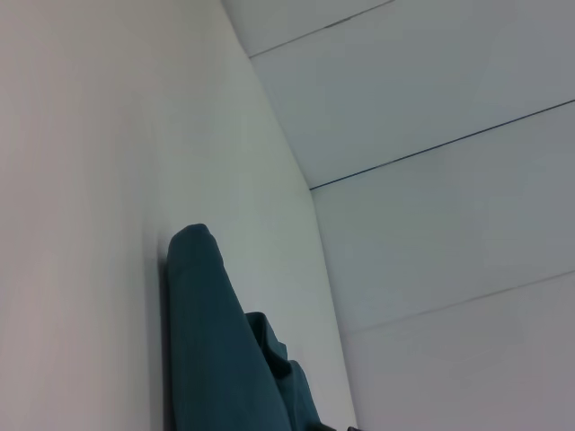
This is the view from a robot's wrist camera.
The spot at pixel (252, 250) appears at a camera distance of 0.601 metres.
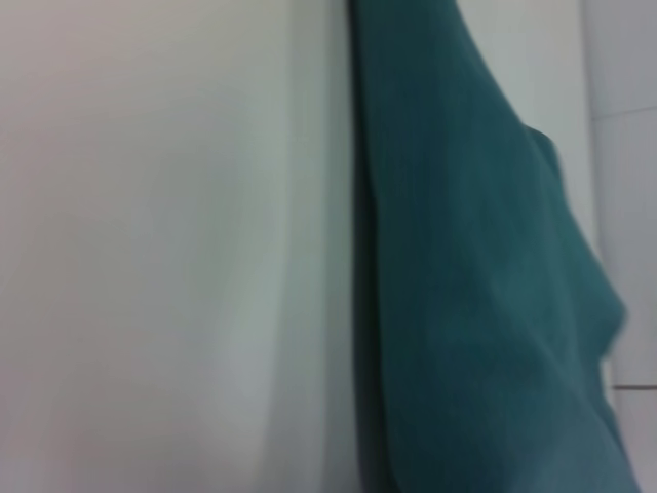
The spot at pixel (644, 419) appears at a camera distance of 0.734 metres.
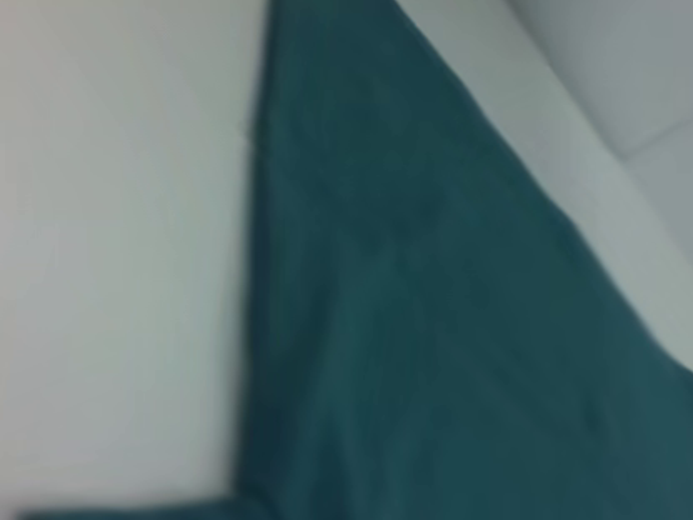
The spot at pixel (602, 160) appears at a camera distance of 0.960 metres.
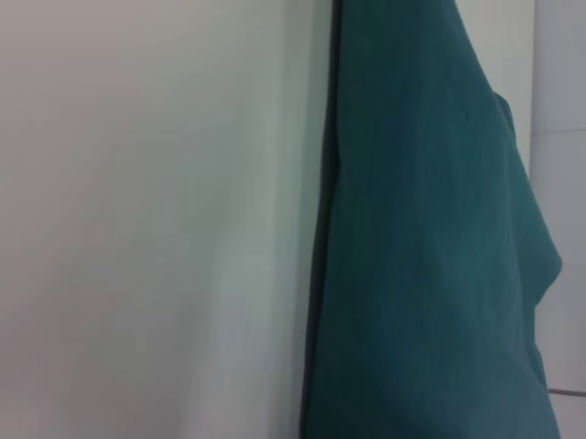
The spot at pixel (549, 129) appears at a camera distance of 0.824 metres.
